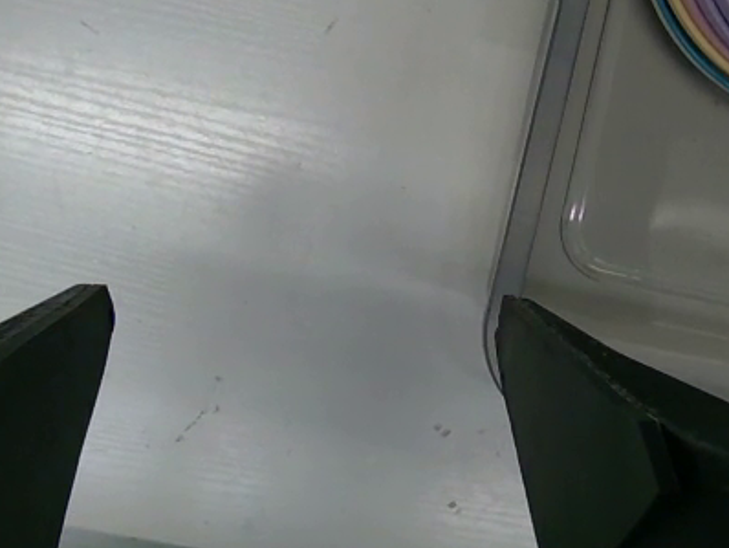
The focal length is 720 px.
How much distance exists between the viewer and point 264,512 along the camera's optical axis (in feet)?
1.219

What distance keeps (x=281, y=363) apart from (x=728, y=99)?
0.268 metres

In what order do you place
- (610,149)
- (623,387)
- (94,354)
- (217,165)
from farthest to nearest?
(610,149) > (217,165) > (94,354) > (623,387)

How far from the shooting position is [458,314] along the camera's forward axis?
372mm

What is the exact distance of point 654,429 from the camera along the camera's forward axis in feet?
0.266

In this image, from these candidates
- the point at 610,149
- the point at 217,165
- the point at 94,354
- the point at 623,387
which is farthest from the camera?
the point at 610,149

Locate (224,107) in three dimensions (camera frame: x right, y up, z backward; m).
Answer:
(-0.068, 0.081, -0.342)

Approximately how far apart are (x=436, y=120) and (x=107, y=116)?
0.161m

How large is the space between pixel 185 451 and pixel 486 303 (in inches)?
6.64

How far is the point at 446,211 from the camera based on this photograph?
1.194 ft

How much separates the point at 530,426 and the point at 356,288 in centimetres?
23.8

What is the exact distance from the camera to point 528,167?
27.8cm

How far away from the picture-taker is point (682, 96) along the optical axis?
14.71 inches

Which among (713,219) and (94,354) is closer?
(94,354)

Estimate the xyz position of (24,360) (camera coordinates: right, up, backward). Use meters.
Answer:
(-0.052, -0.013, -0.108)

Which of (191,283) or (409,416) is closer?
(191,283)

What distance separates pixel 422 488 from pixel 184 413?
128 millimetres

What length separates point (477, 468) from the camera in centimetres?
38.4

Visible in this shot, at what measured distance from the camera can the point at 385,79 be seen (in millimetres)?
352

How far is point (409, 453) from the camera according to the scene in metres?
0.378

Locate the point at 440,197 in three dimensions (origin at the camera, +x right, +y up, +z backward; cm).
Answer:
(3.8, 3.9, -36.3)

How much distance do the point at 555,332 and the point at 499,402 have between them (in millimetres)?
274

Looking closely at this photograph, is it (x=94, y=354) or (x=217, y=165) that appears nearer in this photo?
(x=94, y=354)
